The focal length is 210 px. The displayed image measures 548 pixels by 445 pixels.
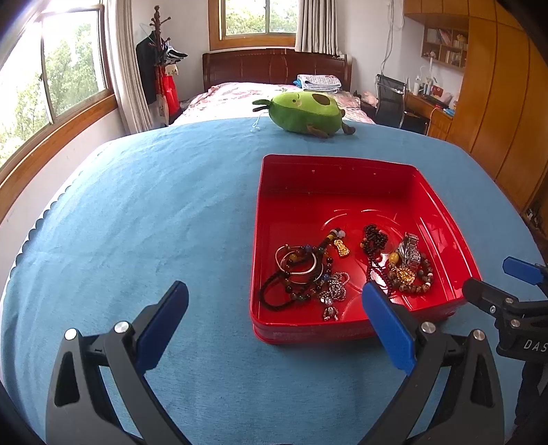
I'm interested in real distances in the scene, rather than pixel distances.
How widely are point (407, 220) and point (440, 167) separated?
300mm

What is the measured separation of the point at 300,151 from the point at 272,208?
0.18 m

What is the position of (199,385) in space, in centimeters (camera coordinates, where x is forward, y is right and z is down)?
(14.8, -7.1, 15.3)

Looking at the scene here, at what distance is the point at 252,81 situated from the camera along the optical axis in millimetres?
2158

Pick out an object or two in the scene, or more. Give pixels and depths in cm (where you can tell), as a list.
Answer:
- silver chain (332,292)
- blue cloth (136,223): 29.0 cm
- metal watch (409,250): 22.9 cm
- red tray (343,164): 29.8 cm
- green avocado plush toy (305,110): 44.0 cm
- dark bead necklace (374,236)

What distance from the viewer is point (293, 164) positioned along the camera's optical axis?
298 millimetres

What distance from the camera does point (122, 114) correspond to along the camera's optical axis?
130.1 centimetres

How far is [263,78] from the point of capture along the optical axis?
214.1 centimetres

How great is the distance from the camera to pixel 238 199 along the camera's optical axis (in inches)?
12.70

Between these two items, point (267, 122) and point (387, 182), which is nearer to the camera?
point (387, 182)

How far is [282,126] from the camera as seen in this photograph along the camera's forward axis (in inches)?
19.32

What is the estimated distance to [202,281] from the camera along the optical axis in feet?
0.74

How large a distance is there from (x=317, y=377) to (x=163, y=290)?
0.19 meters

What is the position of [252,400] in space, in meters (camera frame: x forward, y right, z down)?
(0.141, -0.020, 0.161)

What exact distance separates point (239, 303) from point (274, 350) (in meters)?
0.06

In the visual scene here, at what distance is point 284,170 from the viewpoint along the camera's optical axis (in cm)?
30.4

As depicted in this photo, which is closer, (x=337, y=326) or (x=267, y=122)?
(x=337, y=326)

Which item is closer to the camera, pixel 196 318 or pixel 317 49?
pixel 196 318
